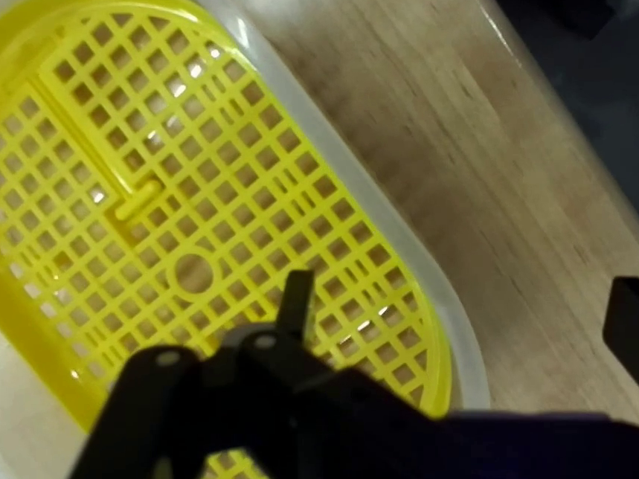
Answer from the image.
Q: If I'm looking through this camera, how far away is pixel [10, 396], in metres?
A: approximately 0.281 m
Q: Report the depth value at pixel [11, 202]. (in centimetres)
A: approximately 23.8 cm
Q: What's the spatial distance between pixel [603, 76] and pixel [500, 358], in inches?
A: approximately 41.2 in
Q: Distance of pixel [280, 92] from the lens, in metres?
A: approximately 0.152 m
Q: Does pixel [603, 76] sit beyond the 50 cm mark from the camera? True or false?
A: true
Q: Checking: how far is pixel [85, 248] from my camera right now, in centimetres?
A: approximately 23.6 cm
